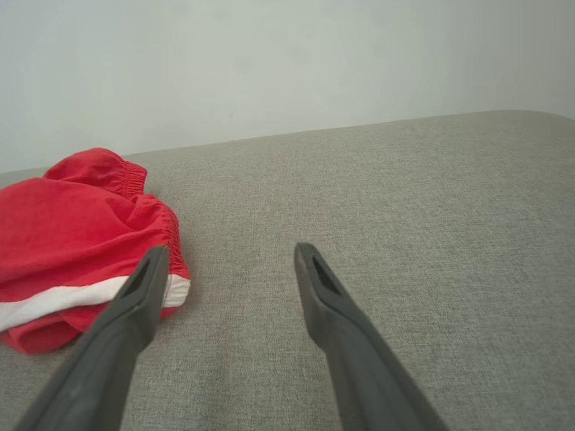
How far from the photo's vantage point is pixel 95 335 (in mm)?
65

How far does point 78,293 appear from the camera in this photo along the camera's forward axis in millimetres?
148

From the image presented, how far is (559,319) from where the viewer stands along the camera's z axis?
171mm

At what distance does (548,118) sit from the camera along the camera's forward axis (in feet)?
1.366

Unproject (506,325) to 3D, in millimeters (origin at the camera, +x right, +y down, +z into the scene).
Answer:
(112, 56, 170)

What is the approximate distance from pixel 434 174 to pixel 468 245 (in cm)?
9.2

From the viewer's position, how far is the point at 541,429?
13.2 cm

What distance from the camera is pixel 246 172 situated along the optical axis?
0.326 m

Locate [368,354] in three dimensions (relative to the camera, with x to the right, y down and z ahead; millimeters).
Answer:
(18, 31, 70)

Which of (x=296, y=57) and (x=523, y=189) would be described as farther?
(x=296, y=57)

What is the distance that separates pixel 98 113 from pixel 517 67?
710mm

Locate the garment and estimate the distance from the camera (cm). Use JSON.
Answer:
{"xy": [17, 253], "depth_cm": 16.1}

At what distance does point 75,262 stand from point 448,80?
59.4 centimetres

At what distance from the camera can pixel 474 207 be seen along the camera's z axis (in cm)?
24.9

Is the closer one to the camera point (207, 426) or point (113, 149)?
point (207, 426)

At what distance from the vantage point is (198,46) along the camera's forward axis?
0.529 metres

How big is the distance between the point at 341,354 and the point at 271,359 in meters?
0.100

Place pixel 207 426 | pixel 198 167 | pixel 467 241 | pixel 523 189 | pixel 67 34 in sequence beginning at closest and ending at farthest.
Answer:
pixel 207 426
pixel 467 241
pixel 523 189
pixel 198 167
pixel 67 34
